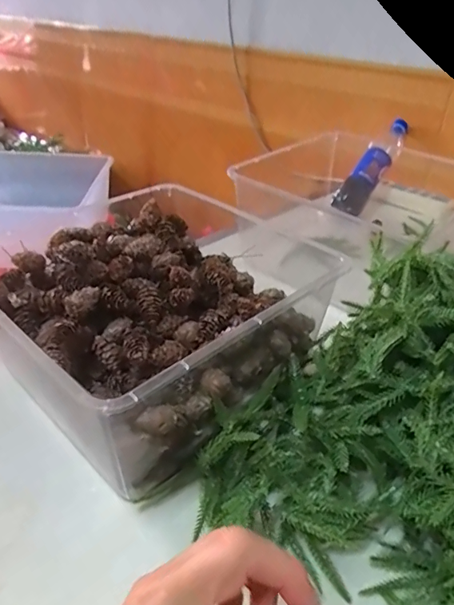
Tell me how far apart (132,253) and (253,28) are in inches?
38.52

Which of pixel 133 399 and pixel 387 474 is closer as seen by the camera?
pixel 133 399

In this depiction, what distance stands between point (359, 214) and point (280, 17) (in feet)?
2.248

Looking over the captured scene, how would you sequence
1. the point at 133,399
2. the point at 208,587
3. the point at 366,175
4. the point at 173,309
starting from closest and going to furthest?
the point at 208,587, the point at 133,399, the point at 173,309, the point at 366,175

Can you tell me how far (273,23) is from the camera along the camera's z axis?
1.230 meters

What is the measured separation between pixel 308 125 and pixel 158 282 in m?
1.025

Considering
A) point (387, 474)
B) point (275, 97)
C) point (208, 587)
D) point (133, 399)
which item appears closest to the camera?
point (208, 587)

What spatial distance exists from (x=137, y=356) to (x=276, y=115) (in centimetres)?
105.7

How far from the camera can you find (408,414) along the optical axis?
39.5 cm

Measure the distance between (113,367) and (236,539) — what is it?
0.249 meters

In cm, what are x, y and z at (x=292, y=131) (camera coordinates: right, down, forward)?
(18.3, -48.2, 130.4)

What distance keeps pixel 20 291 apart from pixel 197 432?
0.736 feet

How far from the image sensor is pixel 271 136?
1265 millimetres

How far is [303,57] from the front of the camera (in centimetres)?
119.5

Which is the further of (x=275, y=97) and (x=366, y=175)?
(x=275, y=97)

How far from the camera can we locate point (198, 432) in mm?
422

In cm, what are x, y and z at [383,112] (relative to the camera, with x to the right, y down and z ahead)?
(45.0, -54.6, 133.5)

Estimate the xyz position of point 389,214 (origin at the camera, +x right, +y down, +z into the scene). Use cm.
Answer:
(32.6, -17.7, 92.9)

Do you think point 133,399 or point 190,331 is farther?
point 190,331

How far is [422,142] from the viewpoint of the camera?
92.1 cm

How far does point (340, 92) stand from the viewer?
1298 mm

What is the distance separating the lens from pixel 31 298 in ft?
1.503

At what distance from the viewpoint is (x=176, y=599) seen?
0.196 metres
